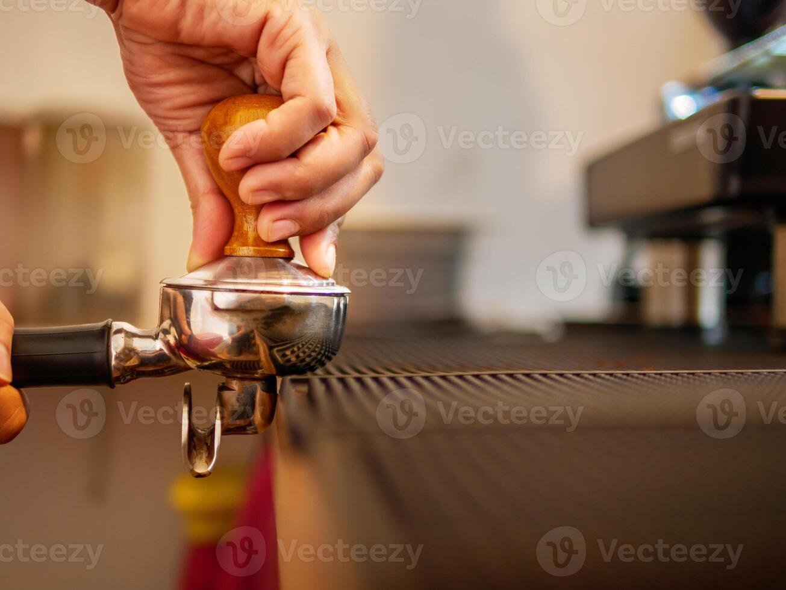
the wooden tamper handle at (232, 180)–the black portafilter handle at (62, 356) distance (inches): 4
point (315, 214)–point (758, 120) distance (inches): 12
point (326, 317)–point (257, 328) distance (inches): 1
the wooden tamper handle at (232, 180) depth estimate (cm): 40
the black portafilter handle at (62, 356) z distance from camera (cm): 37
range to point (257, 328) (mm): 358
